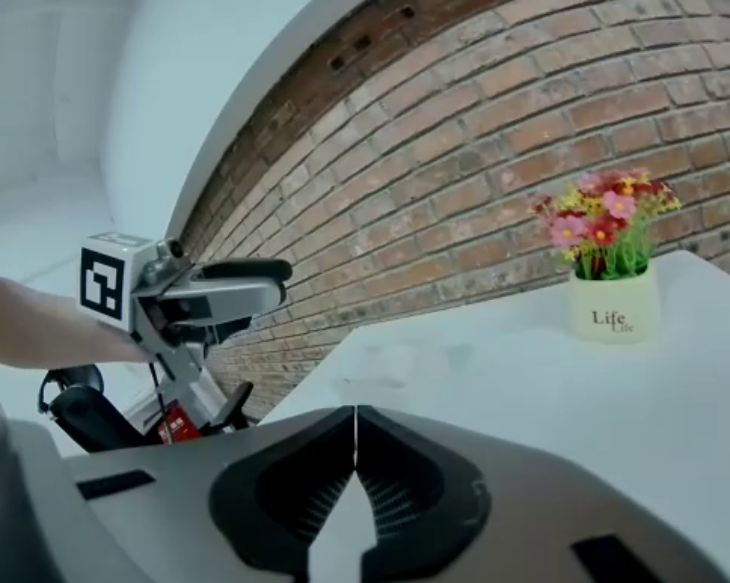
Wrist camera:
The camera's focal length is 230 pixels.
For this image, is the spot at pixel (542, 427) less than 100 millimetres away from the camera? No
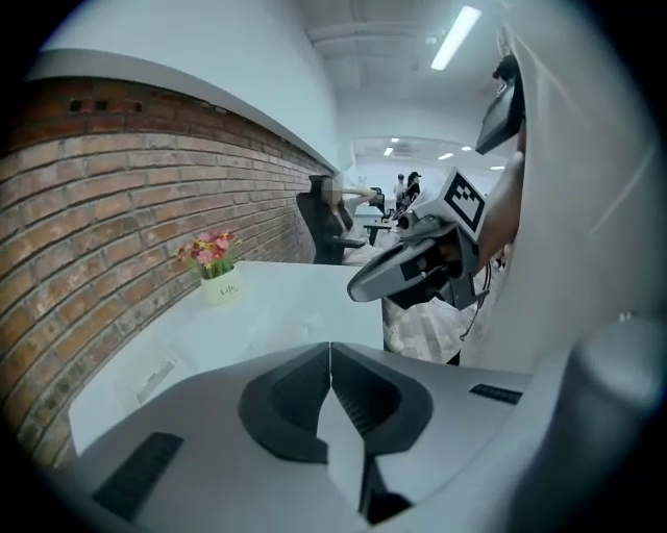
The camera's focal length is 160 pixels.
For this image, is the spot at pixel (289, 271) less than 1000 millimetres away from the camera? Yes
